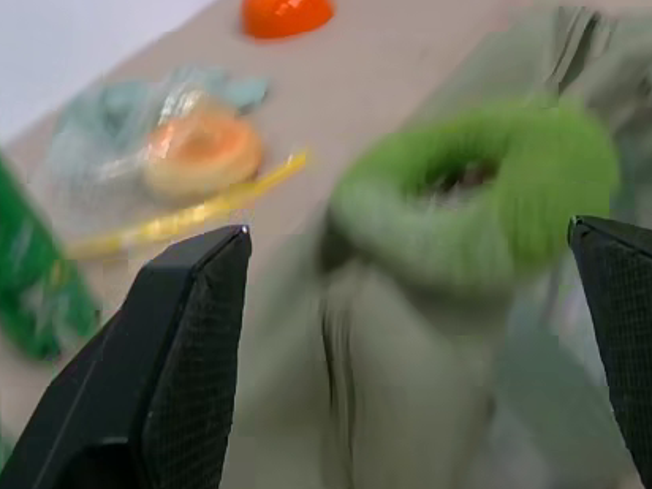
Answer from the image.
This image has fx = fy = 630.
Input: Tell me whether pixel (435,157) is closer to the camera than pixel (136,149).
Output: yep
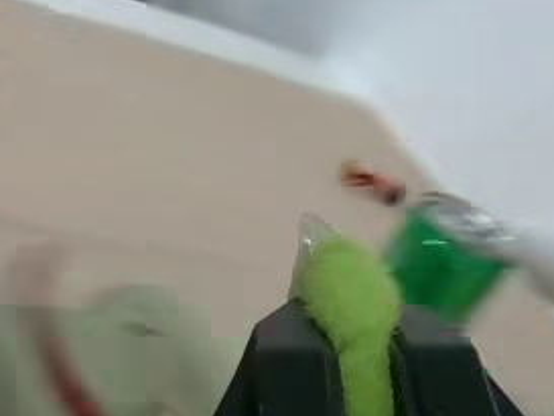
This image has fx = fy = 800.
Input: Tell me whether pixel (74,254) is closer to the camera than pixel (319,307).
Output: nope
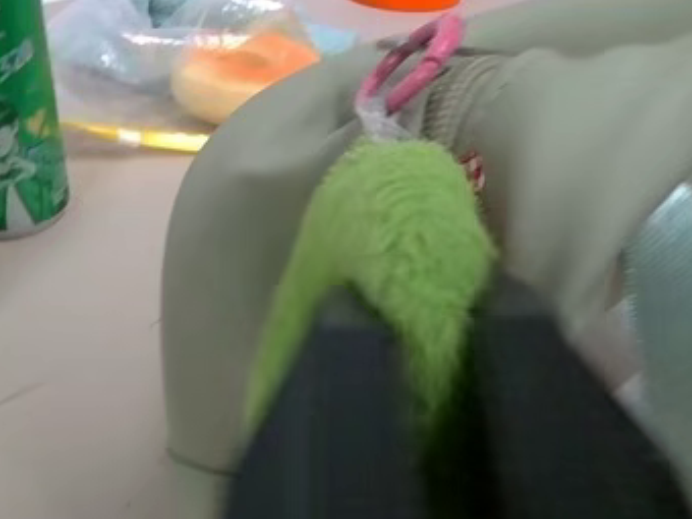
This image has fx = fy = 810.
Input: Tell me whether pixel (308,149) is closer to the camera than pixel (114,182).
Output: yep
